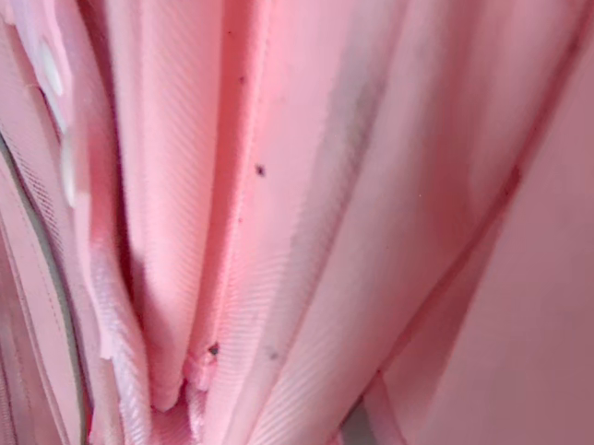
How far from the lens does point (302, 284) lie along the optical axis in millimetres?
103

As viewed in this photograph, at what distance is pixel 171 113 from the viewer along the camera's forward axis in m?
0.12

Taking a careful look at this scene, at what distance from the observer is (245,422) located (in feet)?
0.42

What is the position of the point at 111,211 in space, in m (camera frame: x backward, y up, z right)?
(-0.151, 0.001, -0.037)

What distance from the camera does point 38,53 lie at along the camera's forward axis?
0.543 ft

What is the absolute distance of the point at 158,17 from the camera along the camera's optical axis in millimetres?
106

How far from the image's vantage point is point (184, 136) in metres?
0.12

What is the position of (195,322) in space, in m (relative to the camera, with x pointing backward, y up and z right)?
(-0.146, -0.021, -0.020)

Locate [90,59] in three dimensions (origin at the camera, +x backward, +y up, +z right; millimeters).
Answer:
(-145, 29, -37)

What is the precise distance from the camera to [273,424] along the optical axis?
118mm

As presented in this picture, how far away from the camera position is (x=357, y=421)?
0.353 ft

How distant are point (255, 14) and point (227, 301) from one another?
0.06 m

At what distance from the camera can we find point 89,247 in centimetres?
15.3
